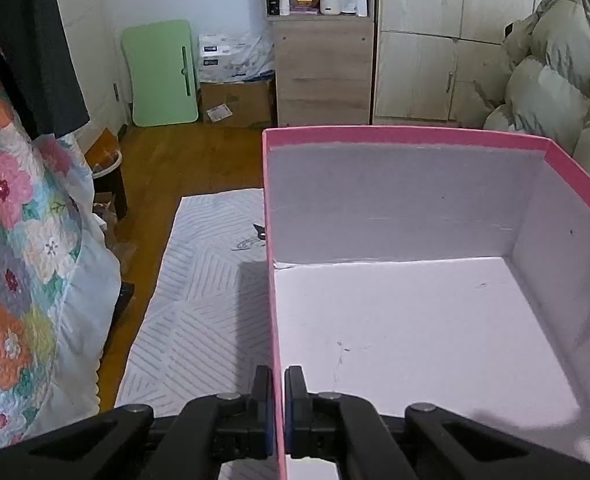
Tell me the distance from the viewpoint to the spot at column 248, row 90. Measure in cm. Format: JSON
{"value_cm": 199.5}
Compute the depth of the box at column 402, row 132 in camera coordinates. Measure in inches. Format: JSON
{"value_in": 10.0}
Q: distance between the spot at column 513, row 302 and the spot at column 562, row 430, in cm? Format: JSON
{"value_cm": 10.6}
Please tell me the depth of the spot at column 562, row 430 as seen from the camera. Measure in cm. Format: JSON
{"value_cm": 20.4}
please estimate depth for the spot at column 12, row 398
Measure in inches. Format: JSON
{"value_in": 26.0}
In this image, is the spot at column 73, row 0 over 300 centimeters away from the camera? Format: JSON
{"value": false}
